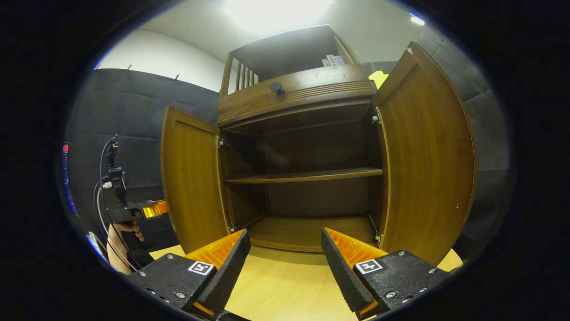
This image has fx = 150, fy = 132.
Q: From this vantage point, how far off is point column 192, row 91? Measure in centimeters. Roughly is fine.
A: 121 cm
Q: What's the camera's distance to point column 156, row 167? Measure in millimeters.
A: 879 mm
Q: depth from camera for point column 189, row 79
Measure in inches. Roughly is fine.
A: 47 in
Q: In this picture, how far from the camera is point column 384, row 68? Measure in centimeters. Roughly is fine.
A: 70 cm
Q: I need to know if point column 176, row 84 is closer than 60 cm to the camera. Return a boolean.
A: false
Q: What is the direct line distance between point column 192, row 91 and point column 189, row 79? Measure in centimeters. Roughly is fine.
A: 21 cm
